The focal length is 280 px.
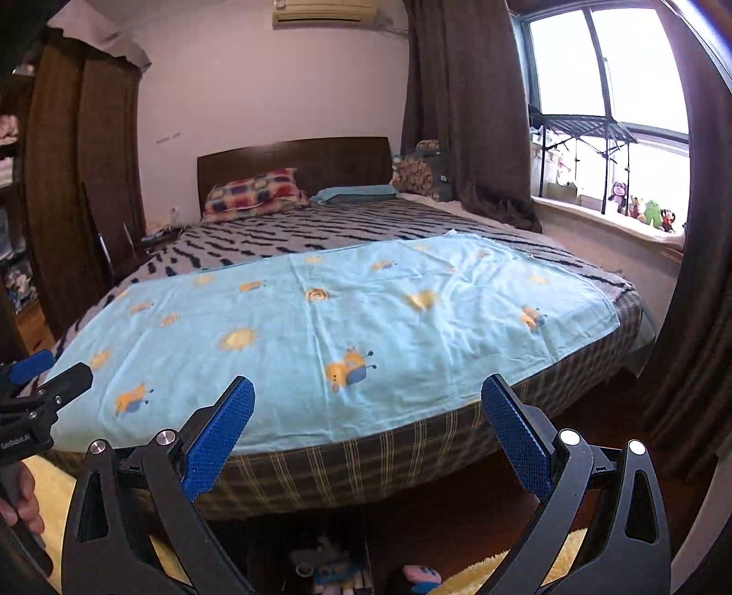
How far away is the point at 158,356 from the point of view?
13.12 inches

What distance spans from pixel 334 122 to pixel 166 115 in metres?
1.356

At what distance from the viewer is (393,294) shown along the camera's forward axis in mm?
465

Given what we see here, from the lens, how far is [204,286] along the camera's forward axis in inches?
23.01

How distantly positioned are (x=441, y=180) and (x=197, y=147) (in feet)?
5.844

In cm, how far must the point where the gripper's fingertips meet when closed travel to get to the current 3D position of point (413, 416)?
18.6

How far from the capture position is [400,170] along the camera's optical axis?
6.407 feet

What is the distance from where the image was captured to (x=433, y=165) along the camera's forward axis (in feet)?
5.503

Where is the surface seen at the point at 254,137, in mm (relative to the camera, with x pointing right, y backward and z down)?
(-808, -1694, -1199)

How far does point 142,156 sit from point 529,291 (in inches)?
99.05

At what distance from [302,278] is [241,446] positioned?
0.382 meters

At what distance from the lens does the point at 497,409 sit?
94mm

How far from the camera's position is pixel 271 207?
1560 millimetres

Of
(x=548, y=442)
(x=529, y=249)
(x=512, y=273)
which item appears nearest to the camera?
(x=548, y=442)

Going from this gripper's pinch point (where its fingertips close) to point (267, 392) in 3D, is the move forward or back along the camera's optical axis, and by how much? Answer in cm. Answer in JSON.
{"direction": "forward", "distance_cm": 15.3}

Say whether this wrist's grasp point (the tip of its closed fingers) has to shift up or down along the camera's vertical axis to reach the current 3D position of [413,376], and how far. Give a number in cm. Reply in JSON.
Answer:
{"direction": "down", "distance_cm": 4.7}

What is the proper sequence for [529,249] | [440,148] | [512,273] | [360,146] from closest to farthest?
[512,273]
[529,249]
[440,148]
[360,146]

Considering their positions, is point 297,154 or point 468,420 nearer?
point 468,420

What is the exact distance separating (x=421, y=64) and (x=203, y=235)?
76.24 inches

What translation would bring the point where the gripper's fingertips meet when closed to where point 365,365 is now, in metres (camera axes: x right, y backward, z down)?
(0.000, -0.183, 0.035)

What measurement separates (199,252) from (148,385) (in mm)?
779

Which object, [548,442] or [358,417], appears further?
[358,417]

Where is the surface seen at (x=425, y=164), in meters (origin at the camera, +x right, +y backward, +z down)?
(0.408, -1.711, -0.922)

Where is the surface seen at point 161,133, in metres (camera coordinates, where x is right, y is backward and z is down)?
(-1.555, -1.438, -1.284)

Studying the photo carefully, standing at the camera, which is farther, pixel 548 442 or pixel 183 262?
pixel 183 262

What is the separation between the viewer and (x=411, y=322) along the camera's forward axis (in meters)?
0.379

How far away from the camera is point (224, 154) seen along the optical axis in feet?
5.412
